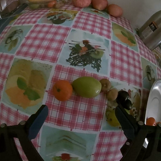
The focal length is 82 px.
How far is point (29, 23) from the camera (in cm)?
18.0
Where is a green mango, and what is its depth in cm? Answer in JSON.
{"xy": [86, 86], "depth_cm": 13.5}
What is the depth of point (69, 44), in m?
0.184
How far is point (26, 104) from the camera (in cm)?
13.6
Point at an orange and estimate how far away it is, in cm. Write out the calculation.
Location: (62, 90)
Edge pixels: (60, 101), (64, 79)
Apparent size = sqrt((64 - 60)^2 + (101 - 79)^2) = 22 px
Physical size: about 3.6 cm
Distance from the camera = focal length * physical size / apparent size = 82 * 3.6 / 22 = 13.4 cm
